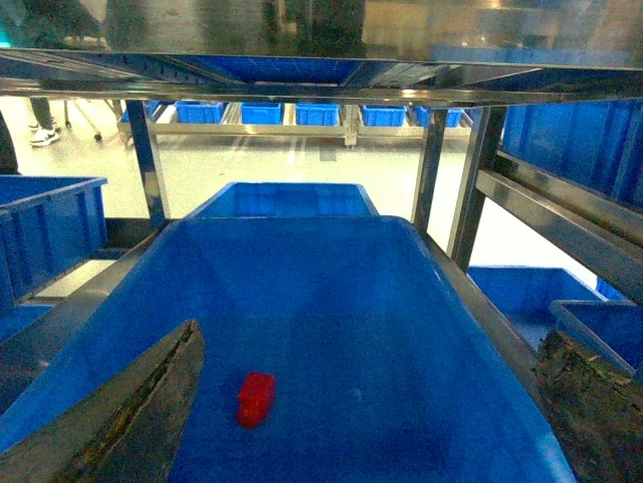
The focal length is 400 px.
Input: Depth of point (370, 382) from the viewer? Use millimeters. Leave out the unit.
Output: 506
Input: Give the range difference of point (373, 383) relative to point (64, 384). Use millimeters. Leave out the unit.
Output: 224
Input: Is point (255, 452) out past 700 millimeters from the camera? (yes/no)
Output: no
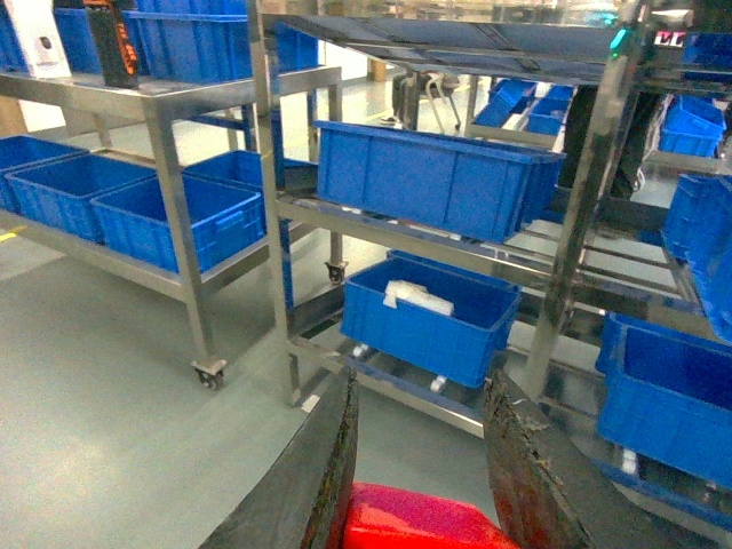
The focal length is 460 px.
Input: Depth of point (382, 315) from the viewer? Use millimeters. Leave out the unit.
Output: 1211
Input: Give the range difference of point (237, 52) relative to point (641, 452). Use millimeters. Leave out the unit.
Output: 263
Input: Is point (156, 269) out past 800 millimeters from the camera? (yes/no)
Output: yes
